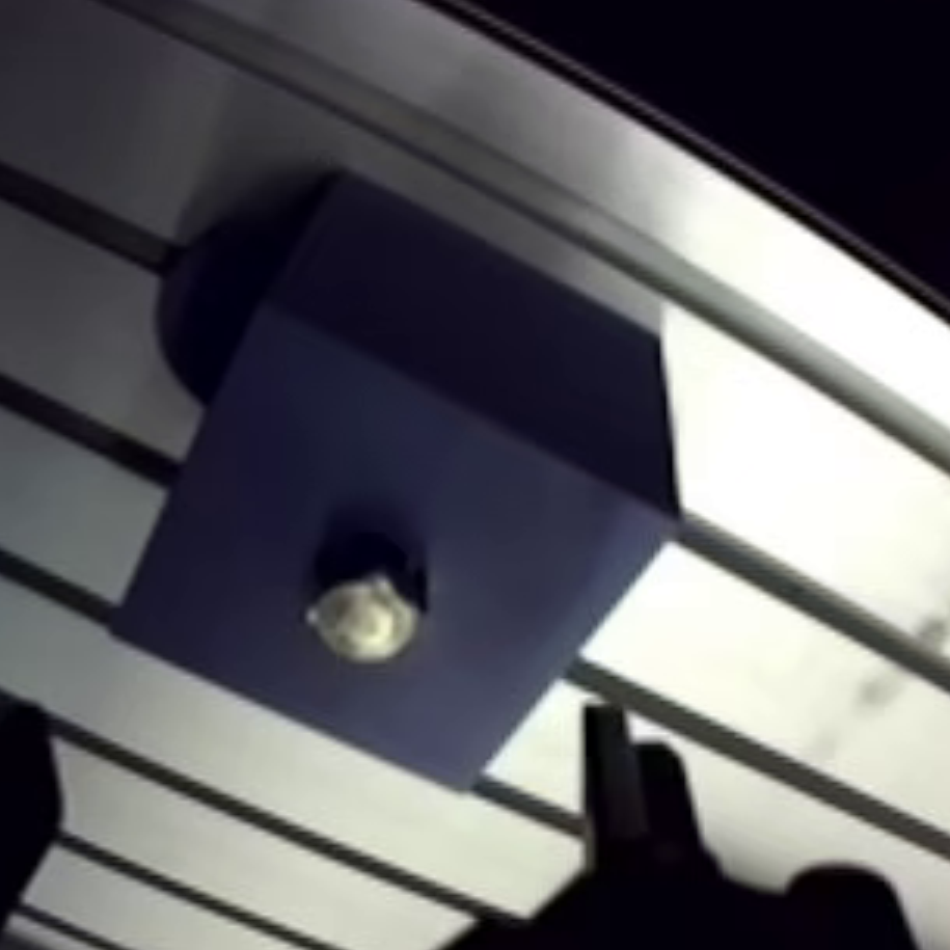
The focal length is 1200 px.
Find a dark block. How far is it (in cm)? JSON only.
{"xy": [437, 406], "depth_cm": 17.8}
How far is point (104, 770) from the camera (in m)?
0.336
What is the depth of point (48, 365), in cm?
25.3
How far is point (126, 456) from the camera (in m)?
0.271
